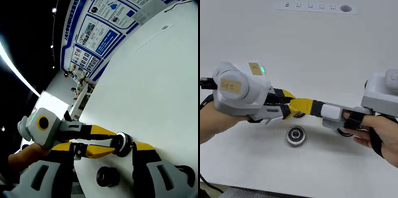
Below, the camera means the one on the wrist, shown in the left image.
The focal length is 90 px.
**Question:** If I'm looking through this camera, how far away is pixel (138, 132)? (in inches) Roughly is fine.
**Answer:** Around 5 in

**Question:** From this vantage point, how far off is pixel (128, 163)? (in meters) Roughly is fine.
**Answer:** Around 0.10 m

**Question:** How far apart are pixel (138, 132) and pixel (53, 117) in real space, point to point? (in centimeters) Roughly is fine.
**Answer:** Around 16 cm

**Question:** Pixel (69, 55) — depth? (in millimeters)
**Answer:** Around 3100 mm

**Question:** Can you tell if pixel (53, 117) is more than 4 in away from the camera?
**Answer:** Yes

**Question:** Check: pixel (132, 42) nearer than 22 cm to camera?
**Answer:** No

